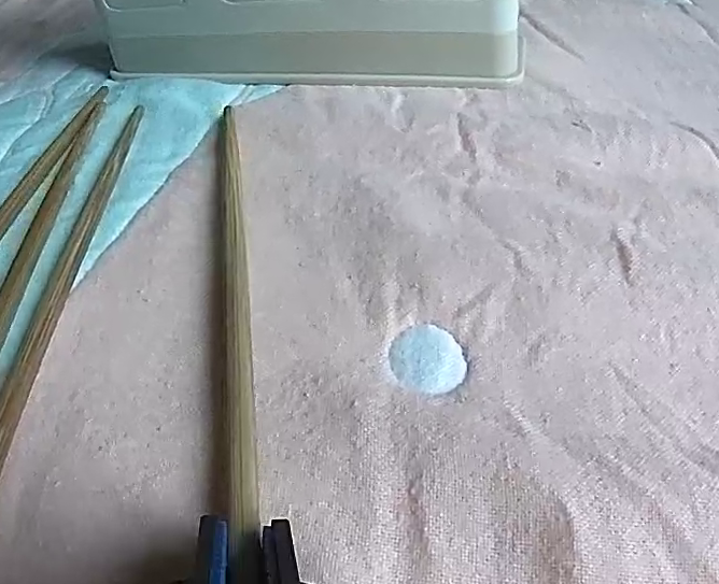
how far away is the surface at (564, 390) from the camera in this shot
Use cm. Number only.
14.9
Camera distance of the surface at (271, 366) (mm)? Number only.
160
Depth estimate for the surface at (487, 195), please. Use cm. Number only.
20.2
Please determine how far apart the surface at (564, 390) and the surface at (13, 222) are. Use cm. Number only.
19.1
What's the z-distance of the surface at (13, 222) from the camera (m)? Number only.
0.216
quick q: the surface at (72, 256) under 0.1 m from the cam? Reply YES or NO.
NO
